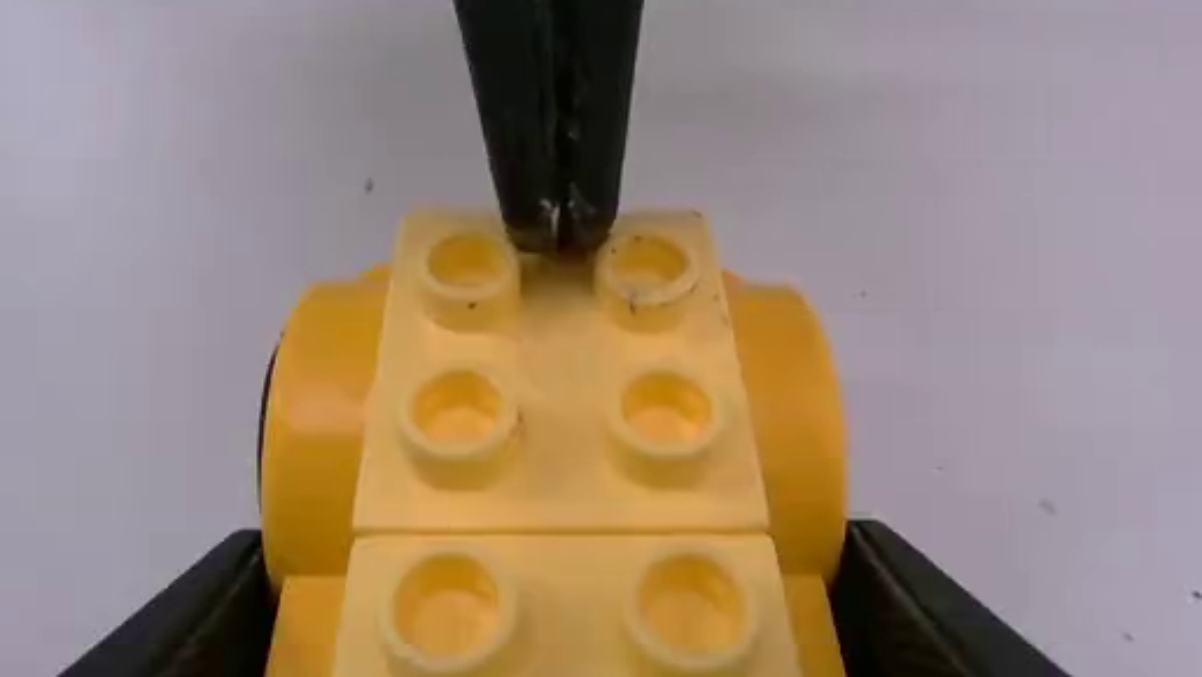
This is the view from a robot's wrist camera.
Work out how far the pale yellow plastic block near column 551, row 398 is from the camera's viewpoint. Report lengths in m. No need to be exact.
0.08 m.
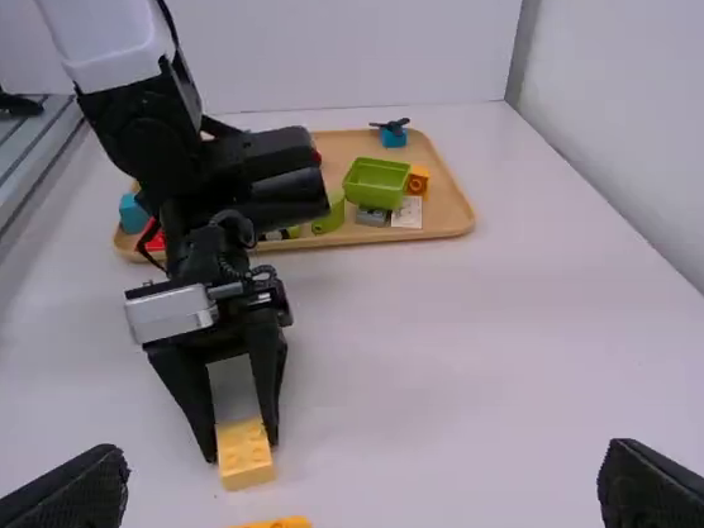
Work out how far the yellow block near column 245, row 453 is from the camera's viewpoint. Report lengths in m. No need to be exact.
0.31 m.
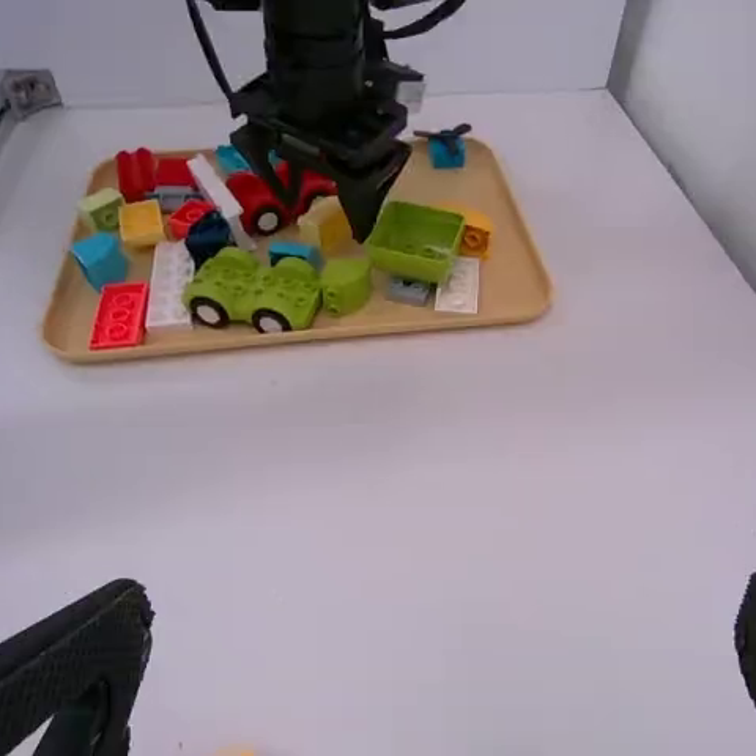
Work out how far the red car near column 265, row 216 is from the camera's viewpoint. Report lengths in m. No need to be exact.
0.52 m.
